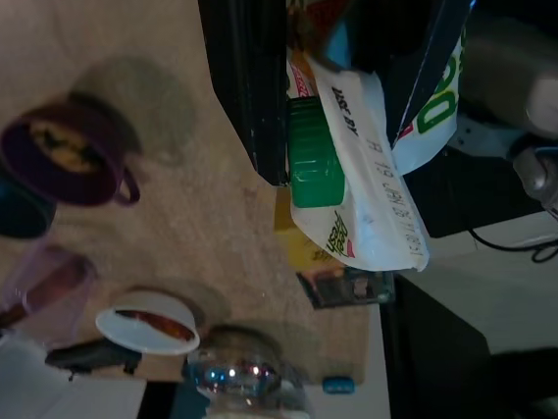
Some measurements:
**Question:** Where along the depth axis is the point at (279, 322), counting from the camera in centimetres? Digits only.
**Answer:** 62.8

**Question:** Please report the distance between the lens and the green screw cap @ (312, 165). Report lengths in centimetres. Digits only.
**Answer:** 8.7

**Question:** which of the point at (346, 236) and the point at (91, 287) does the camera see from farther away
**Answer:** point at (91, 287)

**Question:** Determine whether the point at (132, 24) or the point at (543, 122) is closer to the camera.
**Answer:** point at (132, 24)

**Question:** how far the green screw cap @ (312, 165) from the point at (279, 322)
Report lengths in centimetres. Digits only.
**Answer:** 57.3

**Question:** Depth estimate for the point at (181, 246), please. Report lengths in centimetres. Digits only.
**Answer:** 50.8

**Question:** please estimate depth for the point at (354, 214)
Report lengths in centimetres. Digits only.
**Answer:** 9.2

